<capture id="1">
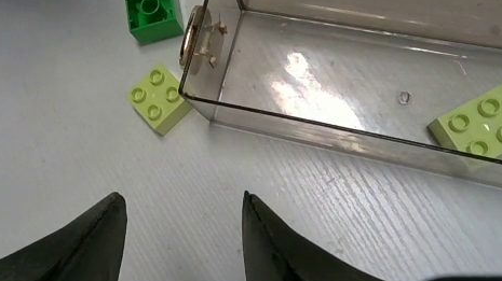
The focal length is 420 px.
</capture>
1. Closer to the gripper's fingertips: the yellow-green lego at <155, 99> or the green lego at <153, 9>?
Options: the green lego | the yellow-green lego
the yellow-green lego
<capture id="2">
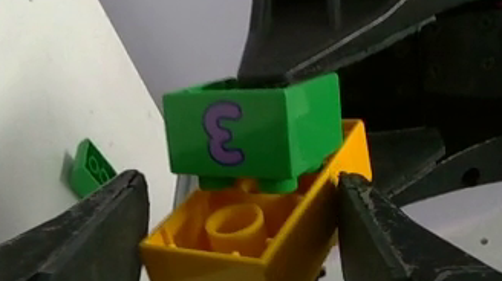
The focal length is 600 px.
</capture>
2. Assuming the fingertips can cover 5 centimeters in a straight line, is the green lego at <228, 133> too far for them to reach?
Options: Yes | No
No
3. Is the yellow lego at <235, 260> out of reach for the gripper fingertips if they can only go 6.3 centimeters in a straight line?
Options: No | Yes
No
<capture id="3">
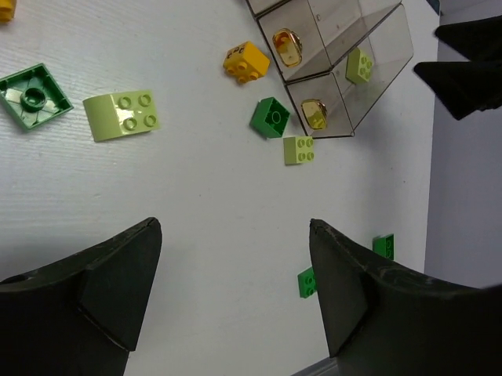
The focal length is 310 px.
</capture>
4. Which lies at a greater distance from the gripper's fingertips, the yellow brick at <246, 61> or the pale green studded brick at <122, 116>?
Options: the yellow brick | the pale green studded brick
the yellow brick
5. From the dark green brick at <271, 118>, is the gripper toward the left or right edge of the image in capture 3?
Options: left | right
left
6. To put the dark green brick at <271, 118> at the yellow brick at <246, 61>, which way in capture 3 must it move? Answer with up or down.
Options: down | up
up
